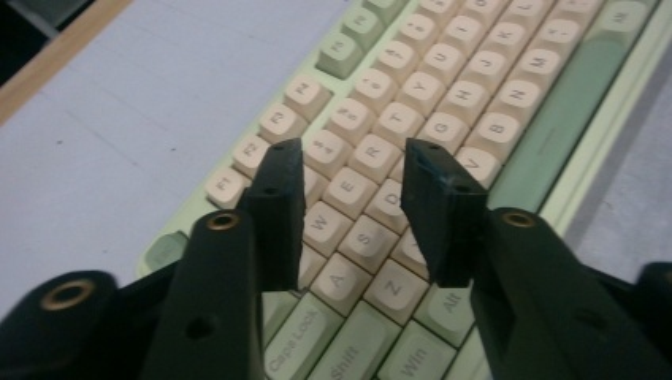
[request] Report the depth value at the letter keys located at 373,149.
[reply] 14.6 centimeters, roughly.
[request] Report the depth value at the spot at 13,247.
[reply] 21.8 centimeters, roughly.
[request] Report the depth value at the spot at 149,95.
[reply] 24.9 centimeters, roughly.
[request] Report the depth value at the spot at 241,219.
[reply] 7.7 centimeters, roughly.
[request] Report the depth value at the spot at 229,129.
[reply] 21.6 centimeters, roughly.
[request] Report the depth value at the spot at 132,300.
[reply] 6.5 centimeters, roughly.
